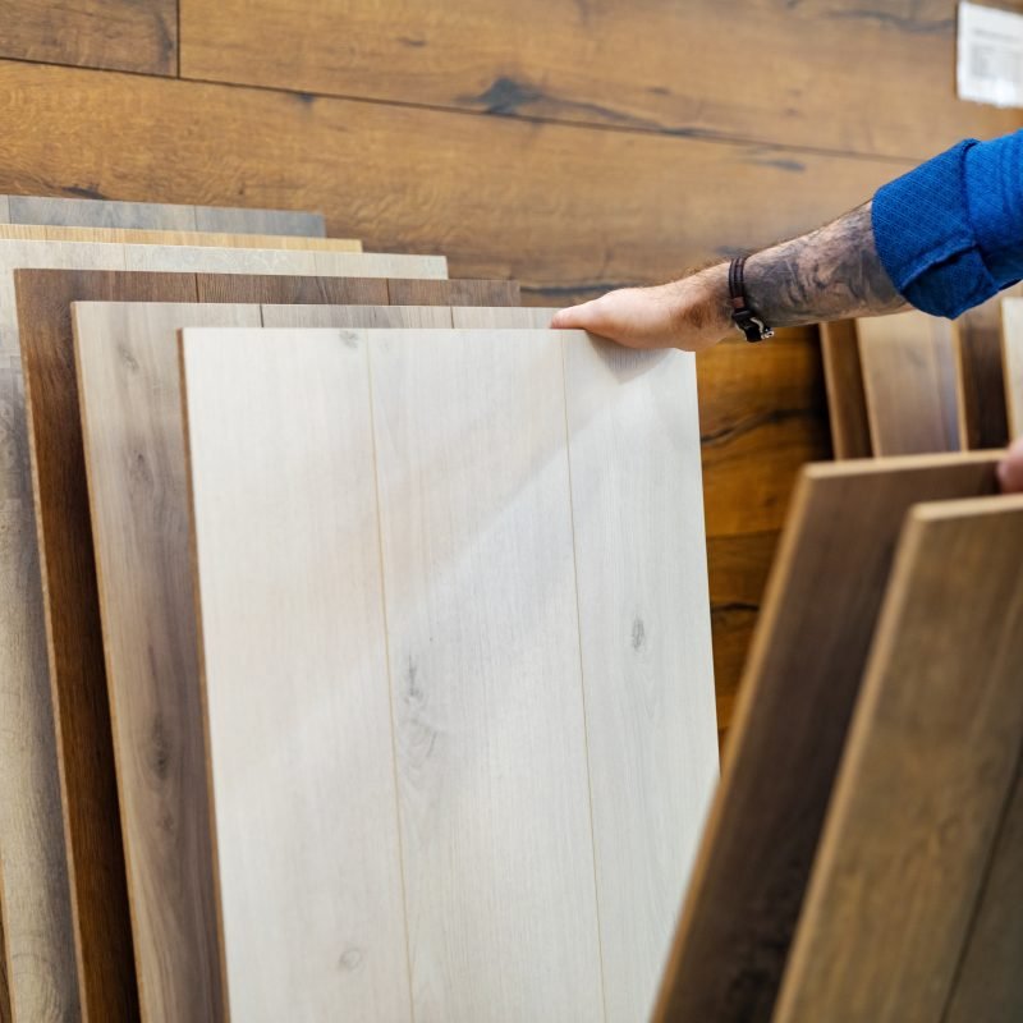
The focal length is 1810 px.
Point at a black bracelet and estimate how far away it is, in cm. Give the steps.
Position in the image: (742, 306)
Edges: (730, 264), (757, 340)
Apparent size = sqrt((757 - 730)^2 + (340 - 264)^2) = 81 px
Actual size: about 7.0 cm
Depth = focal length * actual size / apparent size = 1810 * 7.0 / 81 = 156.4 cm
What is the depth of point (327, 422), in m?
1.36
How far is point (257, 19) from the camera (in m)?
1.76
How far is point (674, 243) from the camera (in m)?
2.03
